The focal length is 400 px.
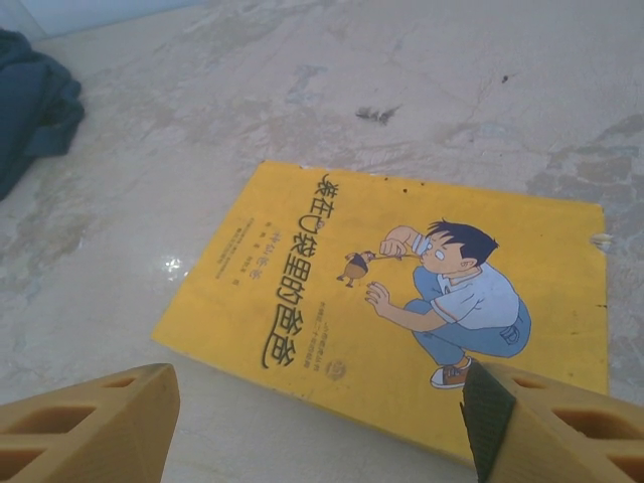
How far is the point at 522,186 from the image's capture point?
23.8 centimetres

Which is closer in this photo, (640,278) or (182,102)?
(640,278)

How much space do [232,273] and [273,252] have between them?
0.026 meters

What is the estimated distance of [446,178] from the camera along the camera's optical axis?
0.254 meters

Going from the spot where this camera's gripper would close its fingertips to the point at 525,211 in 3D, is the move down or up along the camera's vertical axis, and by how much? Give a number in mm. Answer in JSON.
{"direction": "up", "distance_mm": 49}

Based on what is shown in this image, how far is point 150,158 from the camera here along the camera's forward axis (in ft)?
1.105

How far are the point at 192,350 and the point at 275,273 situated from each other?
60 mm

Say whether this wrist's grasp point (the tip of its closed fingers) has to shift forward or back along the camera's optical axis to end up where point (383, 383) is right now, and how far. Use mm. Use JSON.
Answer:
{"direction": "forward", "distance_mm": 82}

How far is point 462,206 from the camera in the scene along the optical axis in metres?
0.225

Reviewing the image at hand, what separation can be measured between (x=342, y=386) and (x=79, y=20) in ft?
2.100

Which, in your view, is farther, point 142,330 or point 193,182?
point 193,182

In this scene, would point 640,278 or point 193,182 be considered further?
point 193,182

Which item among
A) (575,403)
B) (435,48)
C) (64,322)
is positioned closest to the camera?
(575,403)

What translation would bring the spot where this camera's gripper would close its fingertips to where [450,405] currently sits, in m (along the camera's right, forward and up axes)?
(0.054, 0.071, -0.035)

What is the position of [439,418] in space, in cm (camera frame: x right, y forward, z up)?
(4.9, 16.3, -7.4)

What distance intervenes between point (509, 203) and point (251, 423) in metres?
0.180

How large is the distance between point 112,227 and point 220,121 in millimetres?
126

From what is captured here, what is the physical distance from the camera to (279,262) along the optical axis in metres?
0.229

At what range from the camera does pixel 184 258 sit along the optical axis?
26.6 centimetres

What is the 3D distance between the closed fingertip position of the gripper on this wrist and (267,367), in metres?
0.106

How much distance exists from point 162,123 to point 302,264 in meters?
0.227

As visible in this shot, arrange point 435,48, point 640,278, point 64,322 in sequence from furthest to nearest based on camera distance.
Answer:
1. point 435,48
2. point 64,322
3. point 640,278

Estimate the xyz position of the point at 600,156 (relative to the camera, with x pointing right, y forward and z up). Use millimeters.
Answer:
(170, 238, 50)

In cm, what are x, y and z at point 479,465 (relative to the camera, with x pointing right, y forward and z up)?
(3.5, 8.7, -5.0)

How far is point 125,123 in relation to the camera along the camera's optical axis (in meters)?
0.377

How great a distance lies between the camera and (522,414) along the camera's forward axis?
6.9cm

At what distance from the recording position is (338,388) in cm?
17.9
